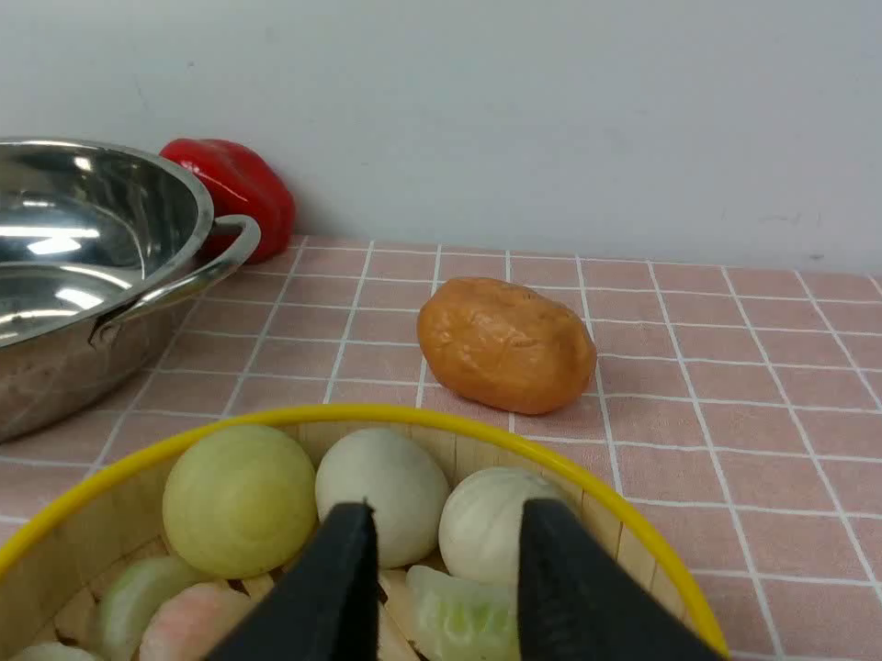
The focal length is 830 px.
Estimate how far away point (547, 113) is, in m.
0.525
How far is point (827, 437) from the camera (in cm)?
40.2
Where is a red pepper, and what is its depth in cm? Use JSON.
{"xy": [247, 189], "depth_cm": 52.3}
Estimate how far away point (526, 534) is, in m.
0.111
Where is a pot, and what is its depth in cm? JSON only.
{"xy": [15, 274], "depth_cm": 51.7}
